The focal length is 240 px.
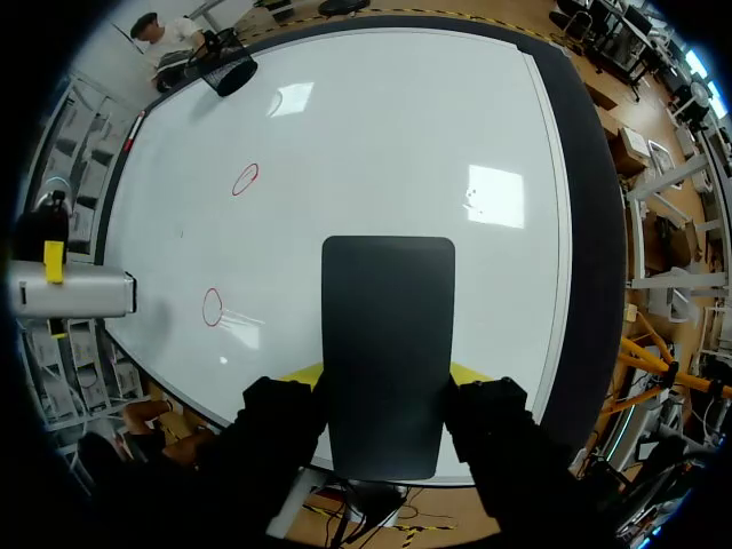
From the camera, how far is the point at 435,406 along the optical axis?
8.7 centimetres

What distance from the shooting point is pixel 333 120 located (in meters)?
0.215

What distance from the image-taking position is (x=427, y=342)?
3.42 inches

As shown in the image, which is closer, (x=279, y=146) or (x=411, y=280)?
(x=411, y=280)

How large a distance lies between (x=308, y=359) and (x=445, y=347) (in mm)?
161

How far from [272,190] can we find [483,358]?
0.258m

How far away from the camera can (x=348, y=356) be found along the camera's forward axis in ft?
0.285

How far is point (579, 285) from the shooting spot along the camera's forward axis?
0.581ft

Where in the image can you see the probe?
[74,293]

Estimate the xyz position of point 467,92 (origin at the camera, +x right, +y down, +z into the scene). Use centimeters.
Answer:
(9.7, -20.3, 19.8)

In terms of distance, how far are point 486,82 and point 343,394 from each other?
12.85 inches

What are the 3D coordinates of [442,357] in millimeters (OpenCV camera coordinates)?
(24, 32, 87)

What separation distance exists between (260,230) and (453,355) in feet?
0.715

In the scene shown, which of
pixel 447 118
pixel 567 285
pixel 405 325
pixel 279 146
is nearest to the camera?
pixel 405 325

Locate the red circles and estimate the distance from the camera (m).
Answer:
[212,307], 0.226 m

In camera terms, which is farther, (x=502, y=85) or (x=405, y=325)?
(x=502, y=85)

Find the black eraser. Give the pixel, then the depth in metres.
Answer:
[388,356], 0.087 metres

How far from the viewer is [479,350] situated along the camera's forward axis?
0.189m

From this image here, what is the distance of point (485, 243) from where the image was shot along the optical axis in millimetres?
191

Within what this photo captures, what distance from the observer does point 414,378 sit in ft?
0.284
